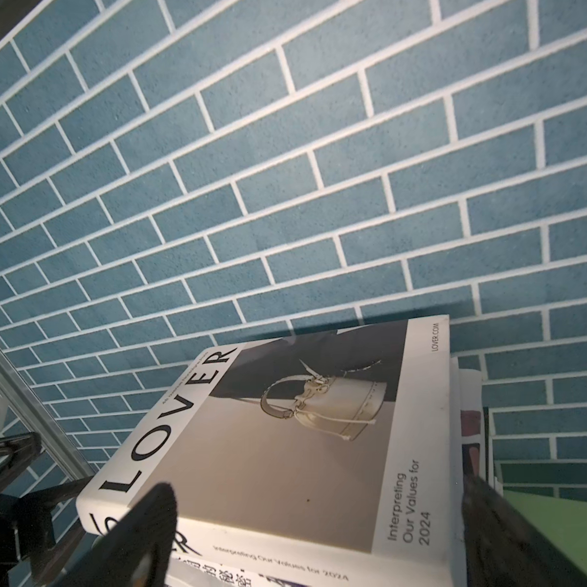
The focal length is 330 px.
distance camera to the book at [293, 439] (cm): 24.1
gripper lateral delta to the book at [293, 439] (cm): left: 1.2
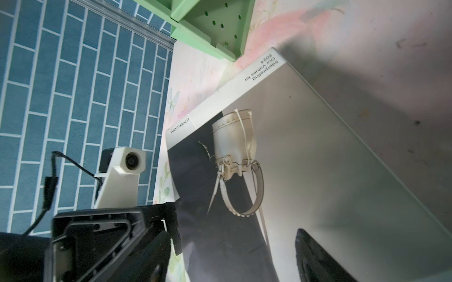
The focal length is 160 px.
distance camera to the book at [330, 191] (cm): 10.6
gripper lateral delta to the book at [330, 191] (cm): right: 6.8
